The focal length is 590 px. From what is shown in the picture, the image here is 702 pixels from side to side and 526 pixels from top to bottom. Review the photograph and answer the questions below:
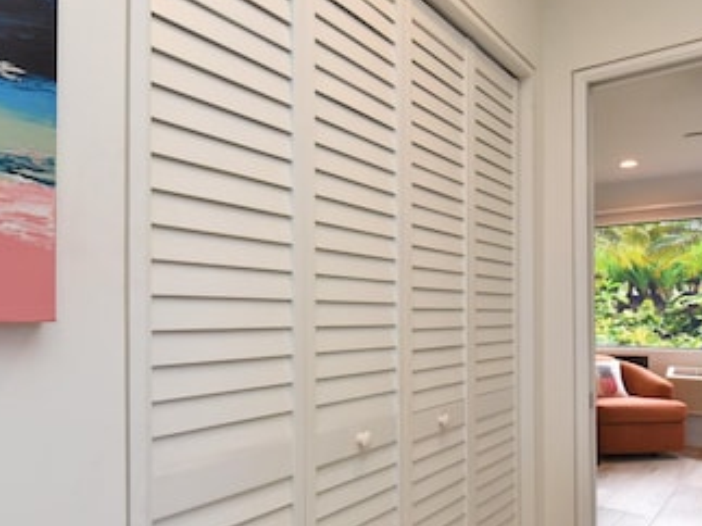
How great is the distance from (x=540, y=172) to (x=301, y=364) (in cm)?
146

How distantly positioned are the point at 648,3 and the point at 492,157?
805 millimetres

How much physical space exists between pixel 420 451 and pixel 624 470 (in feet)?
11.5

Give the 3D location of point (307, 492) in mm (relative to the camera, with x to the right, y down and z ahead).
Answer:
(-92, 486, 1222)

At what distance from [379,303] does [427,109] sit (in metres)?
0.61

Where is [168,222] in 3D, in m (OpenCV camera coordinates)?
(-0.30, -0.06, 0.98)

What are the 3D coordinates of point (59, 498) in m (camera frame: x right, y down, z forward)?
(-0.40, 0.32, 0.79)

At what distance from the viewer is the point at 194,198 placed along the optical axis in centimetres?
103

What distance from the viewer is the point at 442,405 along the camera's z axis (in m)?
1.72

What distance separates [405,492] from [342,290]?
0.59 m

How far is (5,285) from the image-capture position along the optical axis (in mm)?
720

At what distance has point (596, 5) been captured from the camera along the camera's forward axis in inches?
89.5

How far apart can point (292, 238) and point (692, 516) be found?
340cm

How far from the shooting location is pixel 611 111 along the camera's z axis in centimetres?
380

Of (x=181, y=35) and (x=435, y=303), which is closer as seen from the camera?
(x=181, y=35)

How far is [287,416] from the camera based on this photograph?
1.20 m

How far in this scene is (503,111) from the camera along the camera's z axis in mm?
2172

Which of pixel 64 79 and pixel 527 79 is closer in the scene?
pixel 64 79

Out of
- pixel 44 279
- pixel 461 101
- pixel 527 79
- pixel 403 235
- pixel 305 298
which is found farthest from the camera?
pixel 527 79

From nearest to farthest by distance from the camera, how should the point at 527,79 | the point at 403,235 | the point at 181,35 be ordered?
the point at 181,35 < the point at 403,235 < the point at 527,79

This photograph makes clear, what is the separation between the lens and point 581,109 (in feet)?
7.43

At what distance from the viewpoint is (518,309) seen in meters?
2.19

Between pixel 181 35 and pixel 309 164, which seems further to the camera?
pixel 309 164
